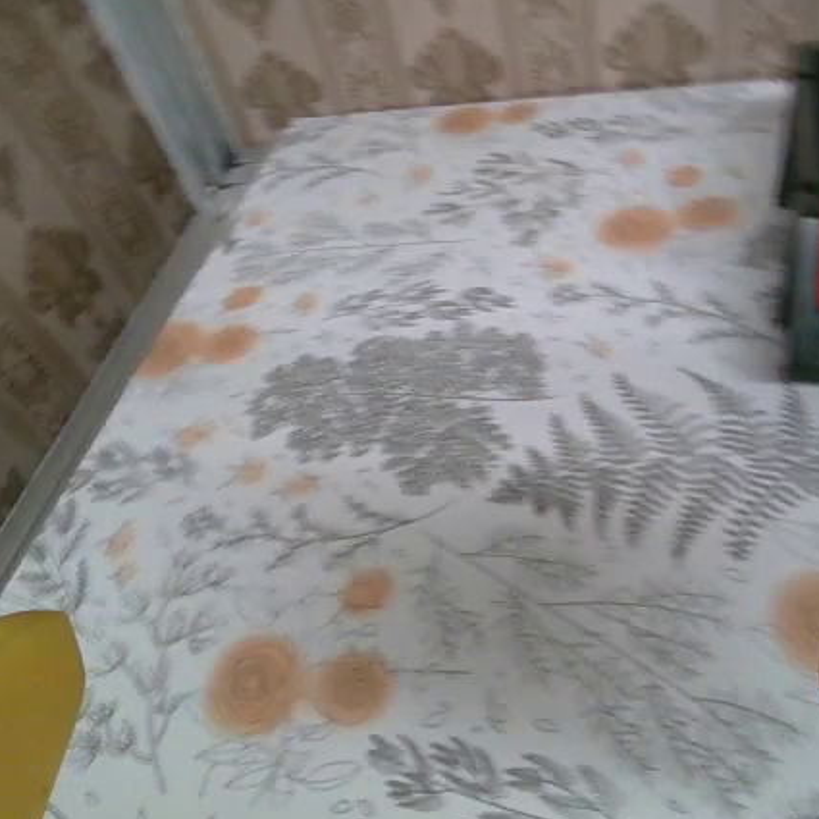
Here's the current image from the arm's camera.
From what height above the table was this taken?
27.9 cm
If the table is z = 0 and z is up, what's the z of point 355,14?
7.4 cm
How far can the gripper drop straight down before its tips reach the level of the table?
18.8 cm
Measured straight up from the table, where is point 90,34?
11.1 cm
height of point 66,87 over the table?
9.8 cm
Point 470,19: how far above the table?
6.0 cm
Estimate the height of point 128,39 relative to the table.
9.7 cm
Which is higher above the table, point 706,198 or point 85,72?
Point 85,72
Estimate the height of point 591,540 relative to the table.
0.0 cm
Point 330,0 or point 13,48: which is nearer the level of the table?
Point 330,0
